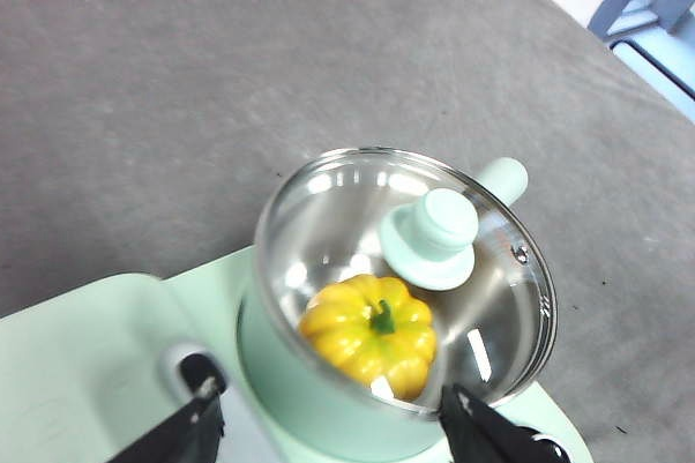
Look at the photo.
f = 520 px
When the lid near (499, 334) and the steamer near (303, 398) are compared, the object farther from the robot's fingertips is the lid.
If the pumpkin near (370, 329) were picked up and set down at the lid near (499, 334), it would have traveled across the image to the right.
